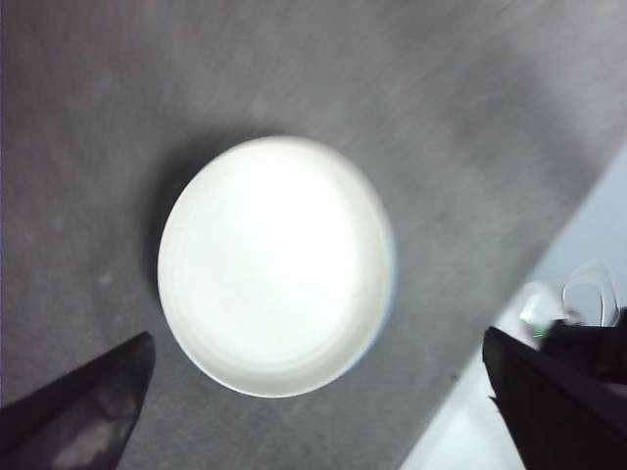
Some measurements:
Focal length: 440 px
Q: Identify whether the white plate at (277, 264) is left or right of the gripper in the image.
A: left
Q: How far ahead of the fingertips, in the direction they point, is the white plate at (277, 264)? In m, please.
A: Still 0.235 meters.
